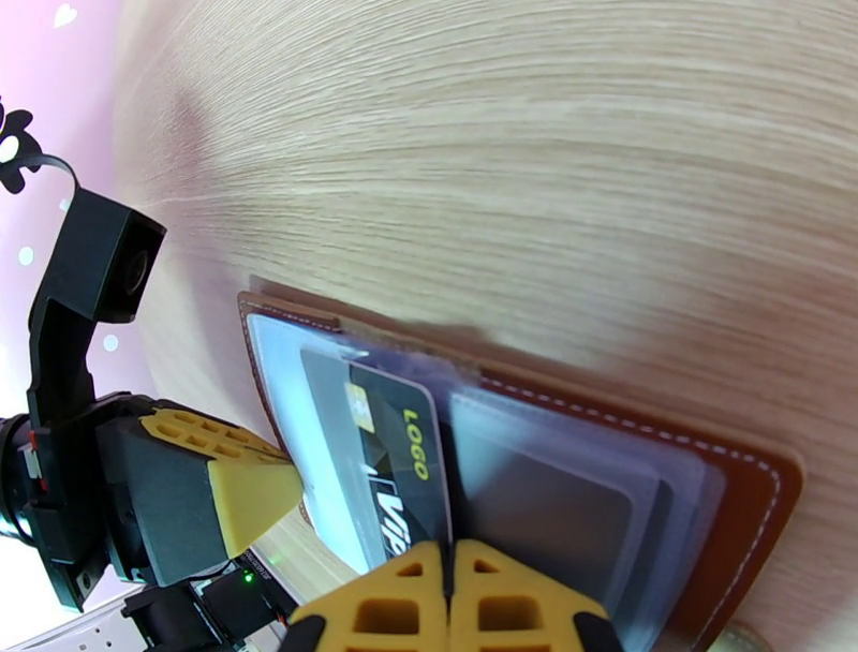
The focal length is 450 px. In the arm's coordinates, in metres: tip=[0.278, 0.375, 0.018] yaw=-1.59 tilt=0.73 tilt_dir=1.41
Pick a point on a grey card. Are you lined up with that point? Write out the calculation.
Grey card: at (548, 504)
Where the gripper would land, going straight down: (489, 530)
Offset right in the image ≈ 0.017 m
Offset up in the image ≈ 0.022 m
Image right, in the arm's axes = (cos(yaw), sin(yaw)) = (cos(-1.59), sin(-1.59)) = (-0.019, -1.000)
Image up, in the arm's axes = (-sin(yaw), cos(yaw)) = (1.000, -0.019)
Move = offset right · image right + offset up · image up = 0.017 · (-0.019, -1.000) + 0.022 · (1.000, -0.019) = (0.022, -0.017) m
Goal = tip + move = (0.278, 0.375) + (0.022, -0.017) = (0.300, 0.358) m
Distance to move = √(0.022² + (-0.017)²) = 0.028 m
Lined up (within 0.02 m)? 0.028 ≥ 0.02, so no
